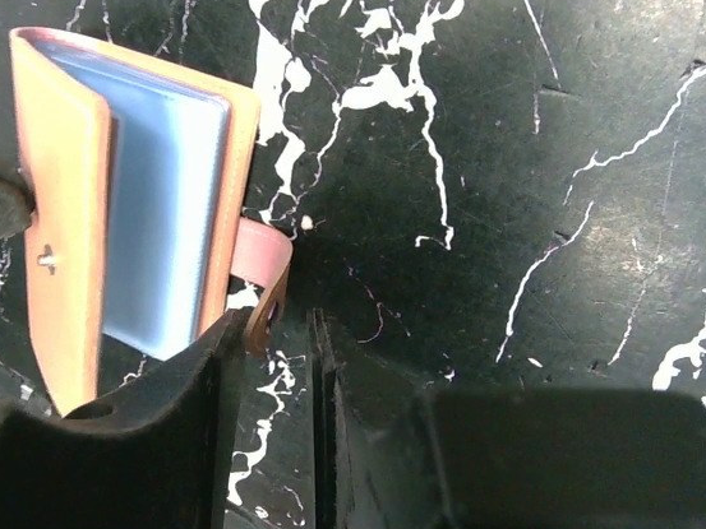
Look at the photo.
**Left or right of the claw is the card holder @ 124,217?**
Left

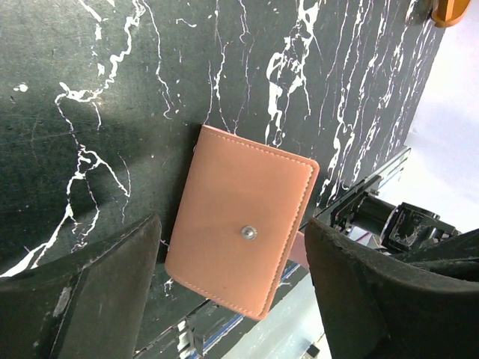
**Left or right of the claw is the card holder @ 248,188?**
Right

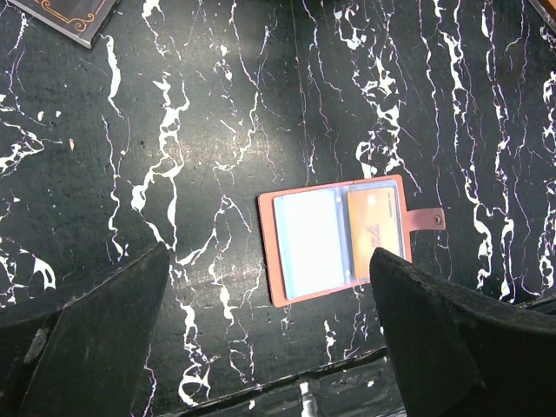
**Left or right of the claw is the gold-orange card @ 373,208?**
Right

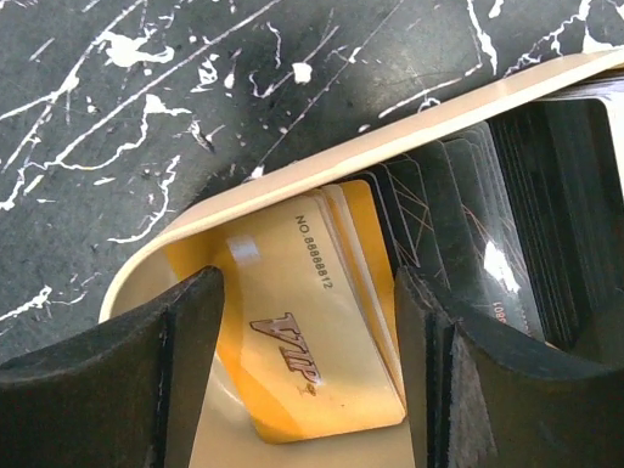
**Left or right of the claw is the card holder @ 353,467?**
Right

